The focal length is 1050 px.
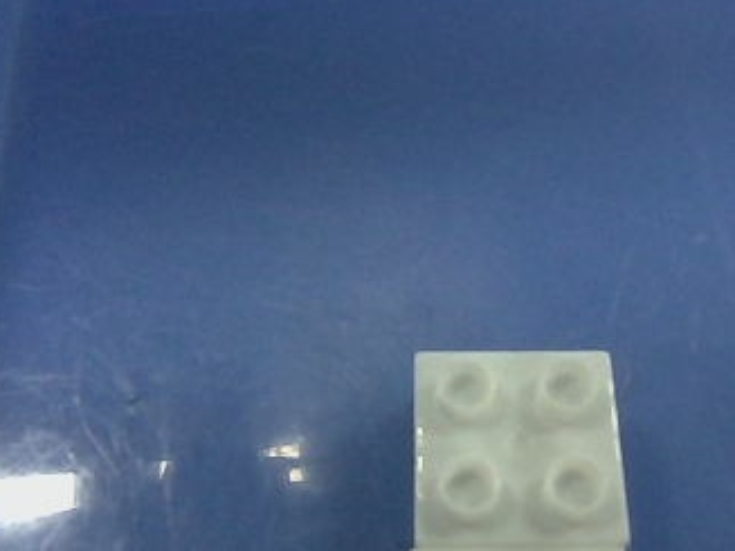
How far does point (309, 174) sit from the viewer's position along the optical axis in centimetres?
21.6

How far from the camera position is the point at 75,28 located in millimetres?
238

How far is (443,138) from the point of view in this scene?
22.0cm

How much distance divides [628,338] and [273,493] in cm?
7.1

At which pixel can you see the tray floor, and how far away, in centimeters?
(167, 82), 23.0 centimeters

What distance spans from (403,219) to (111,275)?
0.189ft

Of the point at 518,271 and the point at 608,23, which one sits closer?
the point at 518,271

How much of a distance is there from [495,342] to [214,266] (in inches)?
2.22

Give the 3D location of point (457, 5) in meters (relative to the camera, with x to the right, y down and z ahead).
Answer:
(0.021, -0.062, 0.239)

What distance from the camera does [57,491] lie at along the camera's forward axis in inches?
7.21

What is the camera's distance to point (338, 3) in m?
0.241

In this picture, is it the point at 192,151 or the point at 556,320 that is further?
the point at 192,151

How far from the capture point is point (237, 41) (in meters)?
0.235

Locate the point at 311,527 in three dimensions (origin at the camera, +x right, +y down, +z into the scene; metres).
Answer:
(-0.009, 0.043, 0.178)

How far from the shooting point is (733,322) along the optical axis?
0.195m

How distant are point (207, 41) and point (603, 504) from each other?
0.137 m

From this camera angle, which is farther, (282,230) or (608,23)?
(608,23)

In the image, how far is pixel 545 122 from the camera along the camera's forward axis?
221 millimetres
